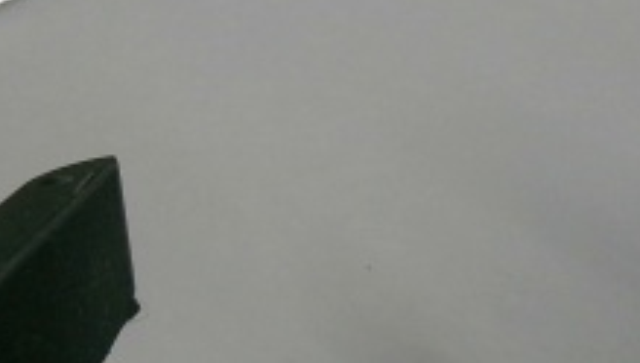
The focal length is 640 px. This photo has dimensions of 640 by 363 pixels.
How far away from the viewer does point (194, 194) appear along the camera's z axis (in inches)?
7.92

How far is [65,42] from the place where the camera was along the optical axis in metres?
0.293

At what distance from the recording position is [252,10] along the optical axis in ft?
0.922

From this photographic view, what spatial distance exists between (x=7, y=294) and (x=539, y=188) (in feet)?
0.473

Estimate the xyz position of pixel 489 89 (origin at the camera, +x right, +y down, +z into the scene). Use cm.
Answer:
(5.7, -3.1, 21.2)

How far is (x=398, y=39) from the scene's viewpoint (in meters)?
0.242

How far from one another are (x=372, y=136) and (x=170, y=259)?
0.242 feet

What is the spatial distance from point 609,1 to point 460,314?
0.152 meters

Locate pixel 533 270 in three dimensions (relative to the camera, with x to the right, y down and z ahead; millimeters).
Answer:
(54, 23, 158)

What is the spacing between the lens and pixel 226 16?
0.283 meters

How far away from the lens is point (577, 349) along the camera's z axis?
0.141 m

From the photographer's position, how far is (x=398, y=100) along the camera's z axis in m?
0.216

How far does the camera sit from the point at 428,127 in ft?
0.669

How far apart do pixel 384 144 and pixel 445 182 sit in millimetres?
26

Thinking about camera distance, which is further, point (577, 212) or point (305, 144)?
point (305, 144)

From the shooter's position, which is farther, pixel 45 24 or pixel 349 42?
pixel 45 24

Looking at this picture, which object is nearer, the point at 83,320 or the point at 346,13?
the point at 83,320

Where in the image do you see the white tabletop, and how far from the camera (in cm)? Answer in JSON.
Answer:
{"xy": [431, 27], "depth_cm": 24.4}
